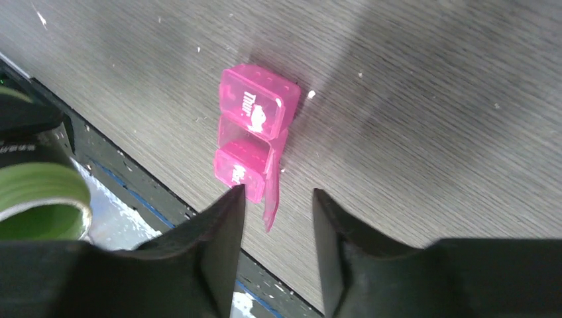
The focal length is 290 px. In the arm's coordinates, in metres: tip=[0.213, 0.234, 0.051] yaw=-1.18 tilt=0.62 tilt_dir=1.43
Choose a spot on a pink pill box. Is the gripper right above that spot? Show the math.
Pink pill box: at (258, 95)
Spot straight below the gripper: (311, 157)
Offset right in the picture ~ -0.020 m
Offset up in the picture ~ 0.044 m
Picture right, in the arm's axes = (cos(yaw), sin(yaw)) = (cos(-1.18), sin(-1.18)) = (0.381, -0.925)
Picture up, in the arm's axes = (-sin(yaw), cos(yaw)) = (0.925, 0.381)
Move = offset right * picture right + offset up * picture up = -0.020 * (0.381, -0.925) + 0.044 * (0.925, 0.381) = (0.033, 0.035) m
New position = tip + move = (0.213, 0.234) + (0.033, 0.035) = (0.246, 0.269) m
Distance to move = sqrt(0.033**2 + 0.035**2) = 0.048 m
Lined up (within 0.02 m)? 0.048 >= 0.02, so no
